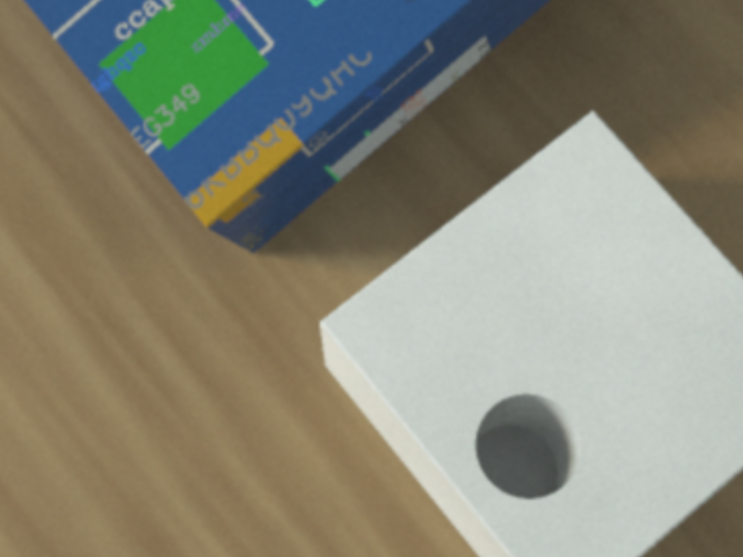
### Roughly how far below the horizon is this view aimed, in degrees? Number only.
75

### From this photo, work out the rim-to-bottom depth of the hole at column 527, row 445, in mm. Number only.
33

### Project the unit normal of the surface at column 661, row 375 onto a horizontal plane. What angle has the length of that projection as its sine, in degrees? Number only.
0

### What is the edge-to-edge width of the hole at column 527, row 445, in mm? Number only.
19

